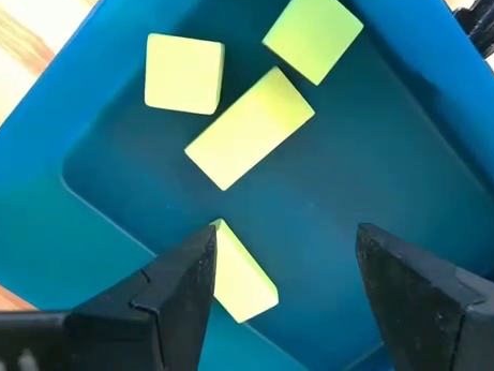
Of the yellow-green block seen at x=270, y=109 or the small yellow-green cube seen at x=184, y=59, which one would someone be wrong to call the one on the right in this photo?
the small yellow-green cube

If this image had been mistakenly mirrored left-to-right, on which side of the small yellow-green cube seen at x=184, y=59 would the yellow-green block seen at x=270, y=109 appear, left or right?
left

